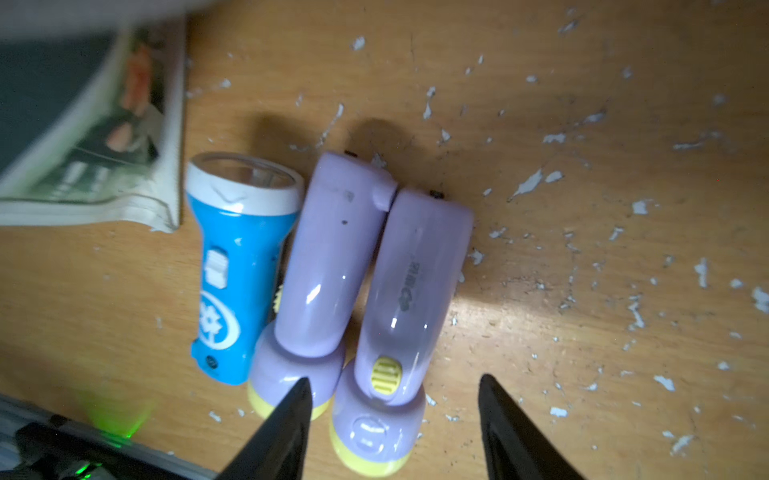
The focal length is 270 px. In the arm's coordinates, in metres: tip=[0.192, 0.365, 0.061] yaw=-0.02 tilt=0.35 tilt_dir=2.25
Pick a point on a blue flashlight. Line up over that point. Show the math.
Blue flashlight: at (244, 192)
Where the gripper would land: (406, 364)
Gap right in the picture ~ -0.064 m
Gap up in the picture ~ 0.065 m
Picture right, in the arm's axes = (cos(yaw), sin(yaw)) = (cos(-0.02), sin(-0.02)) = (1.000, -0.020)
Picture up, in the arm's axes = (-sin(yaw), cos(yaw)) = (0.020, 1.000)
Move = gap right * picture right + gap up * picture up = -0.064 * (1.000, -0.020) + 0.065 * (0.020, 1.000) = (-0.063, 0.066) m
Goal = tip + move = (0.192, 0.365) + (-0.063, 0.066) = (0.129, 0.431) m
Length of the move = sqrt((-0.063)**2 + 0.066**2) = 0.091 m
Lined up before the move (within 0.02 m)? 0.091 >= 0.02, so no
